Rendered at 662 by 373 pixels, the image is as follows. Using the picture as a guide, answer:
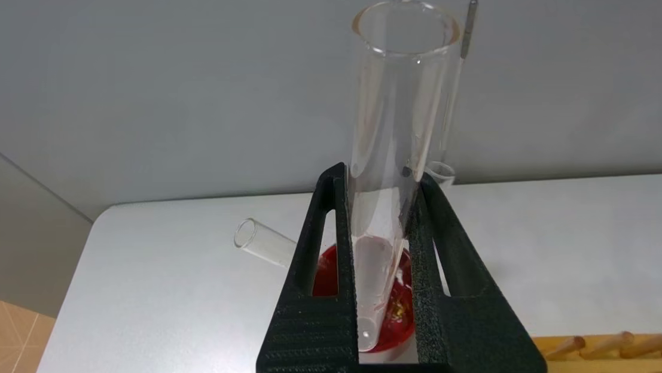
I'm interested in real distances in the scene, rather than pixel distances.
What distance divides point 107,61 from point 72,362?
267 millimetres

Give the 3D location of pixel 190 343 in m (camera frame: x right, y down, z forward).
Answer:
(-0.125, 0.140, 0.345)

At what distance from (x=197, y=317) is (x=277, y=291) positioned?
0.077 meters

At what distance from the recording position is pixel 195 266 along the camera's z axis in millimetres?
386

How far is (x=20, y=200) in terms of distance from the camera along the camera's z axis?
1.447 ft

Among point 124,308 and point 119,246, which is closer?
point 124,308

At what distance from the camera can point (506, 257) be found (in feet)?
1.146

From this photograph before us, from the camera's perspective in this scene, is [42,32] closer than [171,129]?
Yes

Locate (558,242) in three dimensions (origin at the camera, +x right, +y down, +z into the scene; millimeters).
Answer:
(212, 52, 350)

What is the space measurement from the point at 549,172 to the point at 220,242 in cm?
34.7

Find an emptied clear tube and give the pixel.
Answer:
[396,127]

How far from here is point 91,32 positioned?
0.868 ft

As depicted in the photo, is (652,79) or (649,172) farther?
(649,172)

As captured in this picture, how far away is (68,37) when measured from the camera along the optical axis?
0.267 meters

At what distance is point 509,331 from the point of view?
7.1 cm

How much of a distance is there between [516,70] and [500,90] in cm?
2.0

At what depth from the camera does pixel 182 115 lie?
33.1 cm

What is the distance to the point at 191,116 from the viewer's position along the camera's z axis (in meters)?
0.331
